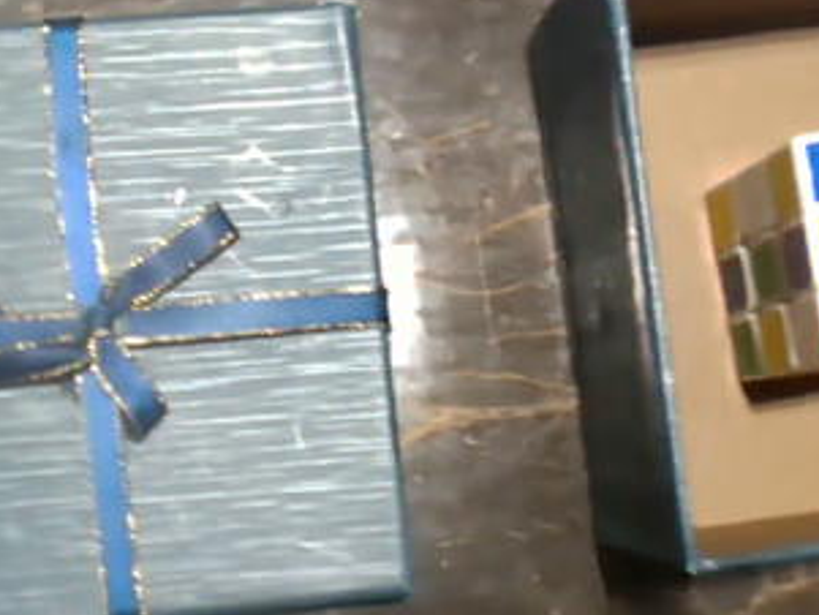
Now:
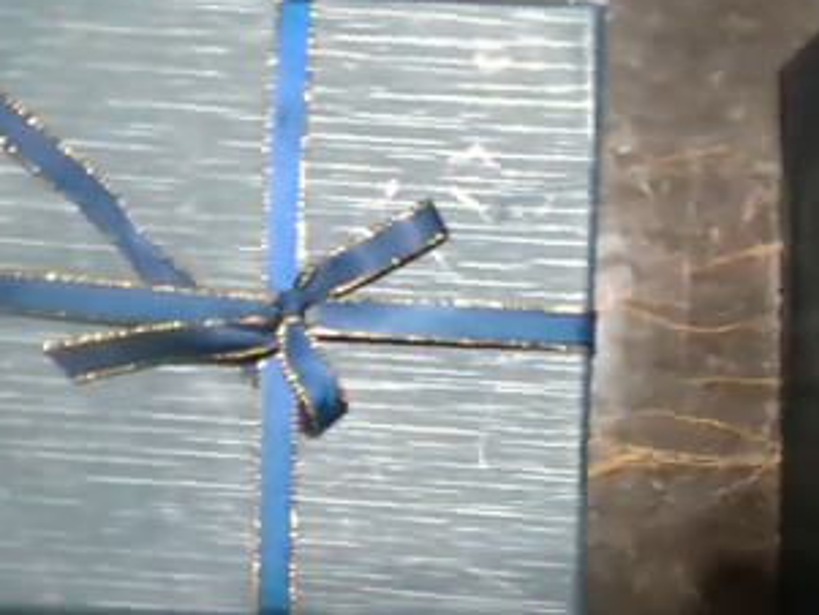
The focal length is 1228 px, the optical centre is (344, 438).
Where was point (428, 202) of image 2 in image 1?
[216, 206]
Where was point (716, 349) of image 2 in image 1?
[506, 308]
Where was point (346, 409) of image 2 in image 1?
[166, 410]
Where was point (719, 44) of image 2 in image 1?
[468, 28]
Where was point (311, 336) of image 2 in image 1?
[122, 345]
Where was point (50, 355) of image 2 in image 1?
out of view
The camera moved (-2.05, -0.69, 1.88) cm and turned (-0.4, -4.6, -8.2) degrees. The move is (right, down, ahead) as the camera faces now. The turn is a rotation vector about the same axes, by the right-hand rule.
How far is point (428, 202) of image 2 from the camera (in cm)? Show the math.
Match in image 1: (216, 206)
Lens distortion: small
With the camera's turn undone = (216, 206) rotated by (0.4, 4.6, 8.2) degrees = (349, 189)
Shift in x = 349 − 428 = -79 px
Pixels from centre = 349 − 344 = 5 px
Depth = (focal length × move right − pixels from centre × move ahead) / shift = (1228 × (-2.05) − 5 × 1.88) / (-79) = (-2517.4 − 9.4) / (-79) = -2526.8 / (-79) = 32.0 cm
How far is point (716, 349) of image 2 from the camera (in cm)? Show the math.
Match in image 1: (506, 308)
Lens distortion: small
With the camera's turn undone = (506, 308) rotated by (0.4, 4.6, 8.2) degrees = (625, 329)
Shift in x = 625 − 716 = -91 px
Pixels from centre = 625 − 344 = 281 px
Depth = (focal length × move right − pixels from centre × move ahead) / shift = (1228 × (-2.05) − 281 × 1.88) / (-91) = (-2517.4 − 528.28) / (-91) = -3045.68 / (-91) = 33.5 cm
